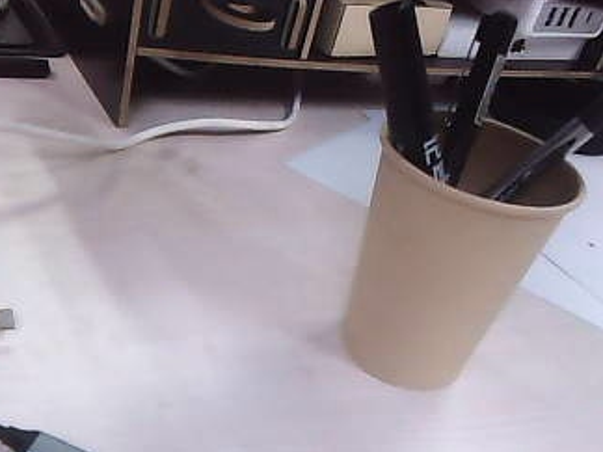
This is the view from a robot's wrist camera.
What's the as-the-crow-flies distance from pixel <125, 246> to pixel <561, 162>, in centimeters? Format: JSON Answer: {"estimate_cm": 18.5}
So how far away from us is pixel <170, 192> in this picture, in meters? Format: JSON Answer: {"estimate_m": 0.427}
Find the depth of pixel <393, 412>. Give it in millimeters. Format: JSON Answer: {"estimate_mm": 328}
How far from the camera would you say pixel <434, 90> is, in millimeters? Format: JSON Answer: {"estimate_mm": 643}
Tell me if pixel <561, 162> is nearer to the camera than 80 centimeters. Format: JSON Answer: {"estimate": true}
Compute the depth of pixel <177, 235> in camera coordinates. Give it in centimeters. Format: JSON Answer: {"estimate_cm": 39.5}
